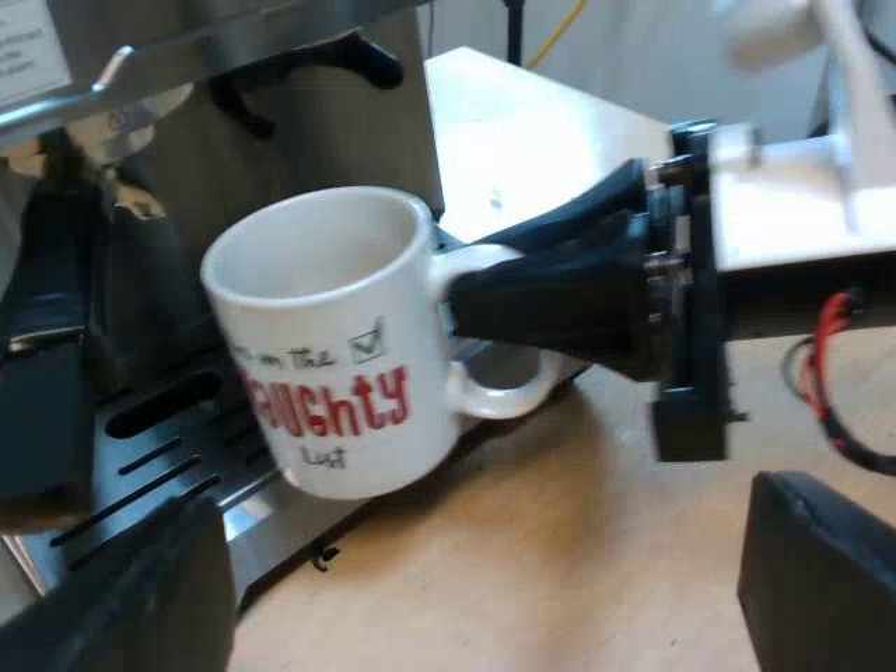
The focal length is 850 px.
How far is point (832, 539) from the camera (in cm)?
9.5
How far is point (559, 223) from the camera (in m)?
0.301
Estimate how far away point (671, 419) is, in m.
0.225
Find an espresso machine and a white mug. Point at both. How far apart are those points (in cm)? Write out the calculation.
Espresso machine: pixel (119, 188), depth ≈ 31.4 cm
White mug: pixel (346, 426), depth ≈ 30.0 cm
Difference in the image plane ≈ 12.1 cm
Depth difference = 31.4 − 30.0 = 1.4 cm
Straight-line distance = √(difference in the image plane² + depth difference²) = √(12.1² + 1.4²) = 12.2 cm
